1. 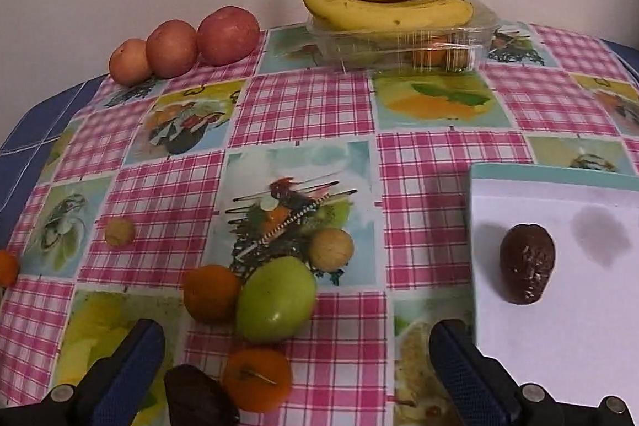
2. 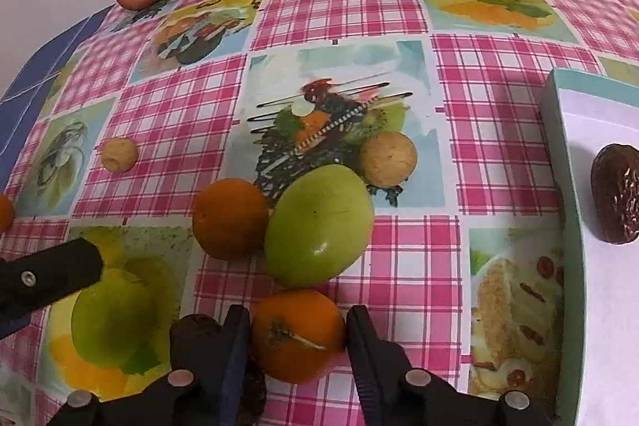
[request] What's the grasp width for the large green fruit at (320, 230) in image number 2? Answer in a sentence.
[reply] The estimated width of the large green fruit at (320, 230) in image number 2 is 1.9 inches.
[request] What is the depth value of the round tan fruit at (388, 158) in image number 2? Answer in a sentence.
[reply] The distance from the camera to the round tan fruit at (388, 158) in image number 2 comes out to 5.3 inches.
